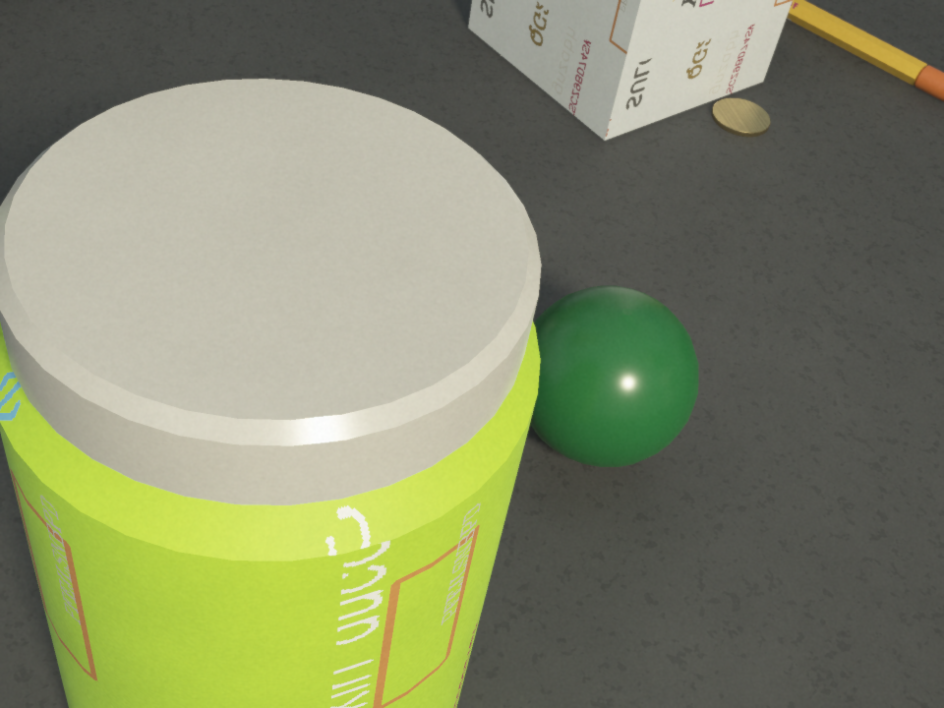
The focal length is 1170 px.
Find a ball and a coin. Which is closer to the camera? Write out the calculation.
Ball: at (613, 377), depth ≈ 25.4 cm
Coin: at (740, 117), depth ≈ 39.6 cm
Comparison: 25.4 < 39.6
Answer: ball
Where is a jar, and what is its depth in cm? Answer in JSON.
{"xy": [265, 395], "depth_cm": 13.0}
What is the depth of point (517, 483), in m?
0.28
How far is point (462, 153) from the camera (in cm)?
16.5
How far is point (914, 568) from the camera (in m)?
0.28
